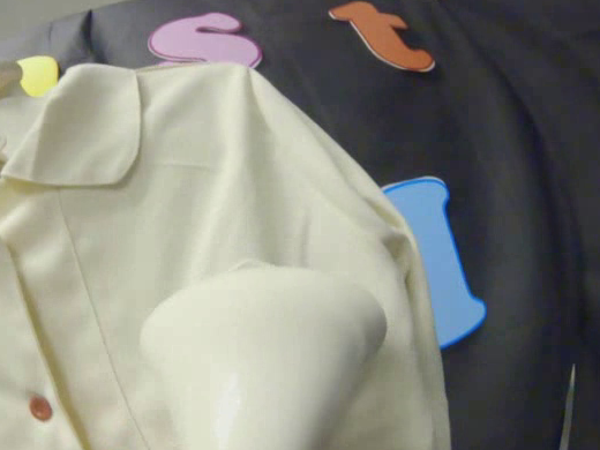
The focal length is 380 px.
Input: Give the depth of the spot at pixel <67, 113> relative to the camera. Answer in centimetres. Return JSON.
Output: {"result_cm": 19.4}
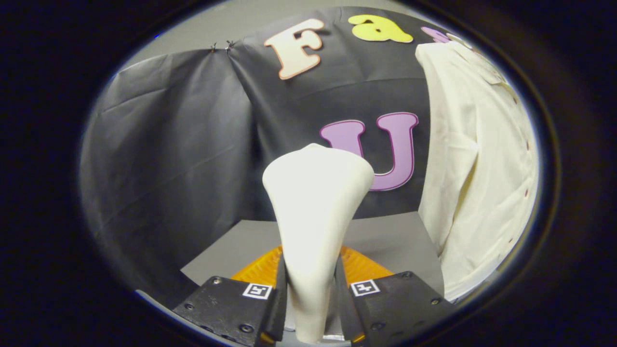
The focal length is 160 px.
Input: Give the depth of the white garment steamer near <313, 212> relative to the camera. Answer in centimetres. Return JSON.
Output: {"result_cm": 10.3}
